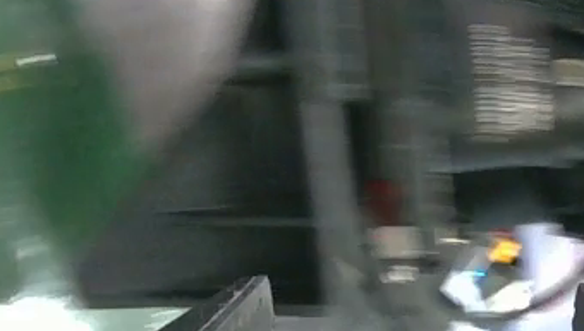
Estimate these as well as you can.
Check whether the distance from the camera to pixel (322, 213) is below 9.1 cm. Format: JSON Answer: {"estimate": false}
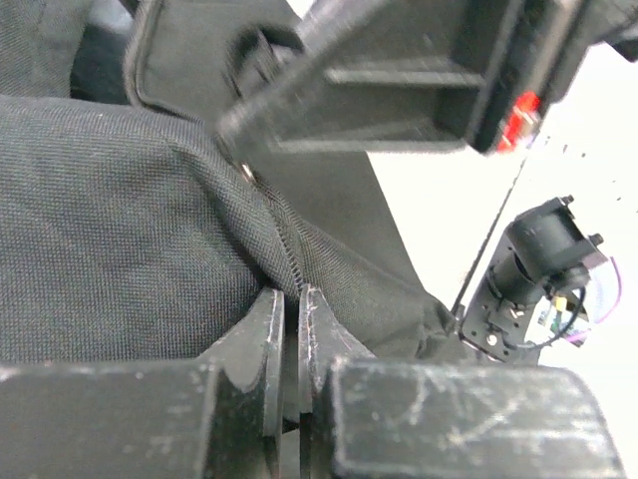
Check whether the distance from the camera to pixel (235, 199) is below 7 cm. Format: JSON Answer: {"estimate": false}
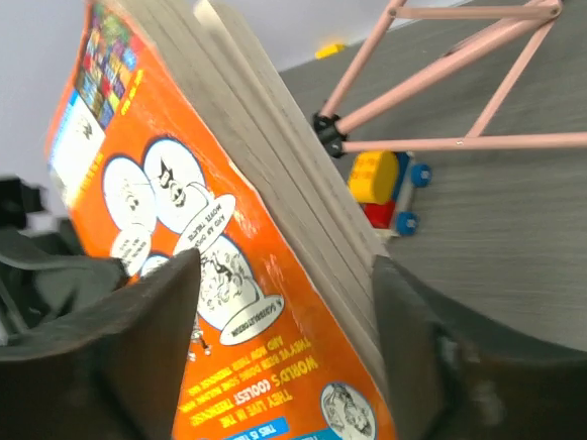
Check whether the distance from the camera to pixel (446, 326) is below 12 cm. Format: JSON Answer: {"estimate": true}
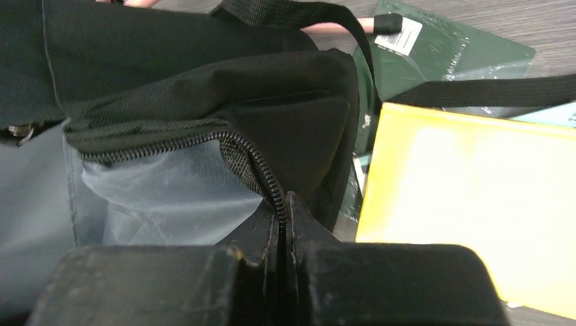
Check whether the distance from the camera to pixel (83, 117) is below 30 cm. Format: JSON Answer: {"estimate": true}
